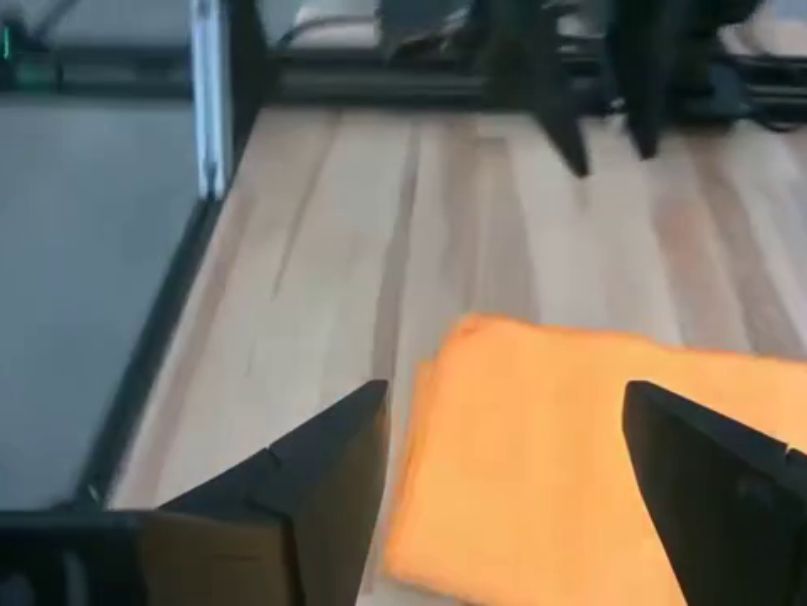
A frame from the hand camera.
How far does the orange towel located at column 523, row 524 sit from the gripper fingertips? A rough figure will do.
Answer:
It's 8 in.
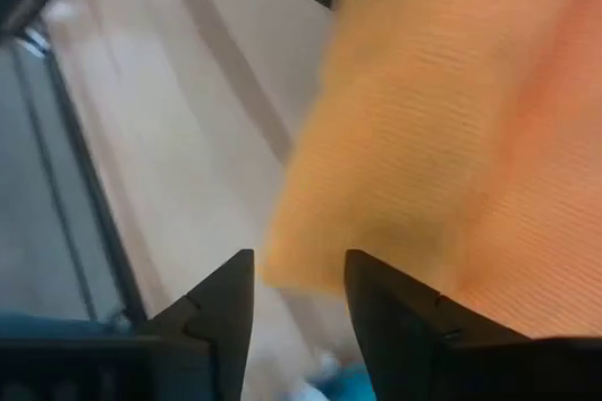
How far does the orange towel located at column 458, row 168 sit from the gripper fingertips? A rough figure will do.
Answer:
It's 2 in.
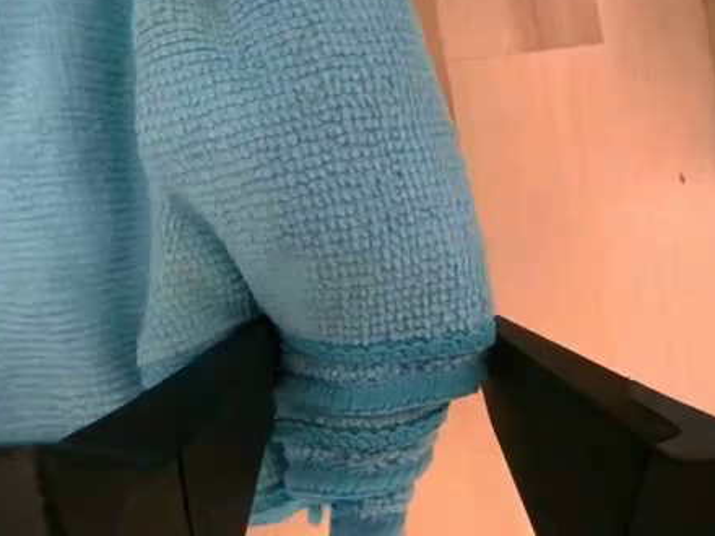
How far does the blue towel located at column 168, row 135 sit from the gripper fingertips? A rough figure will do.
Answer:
It's 2 in.
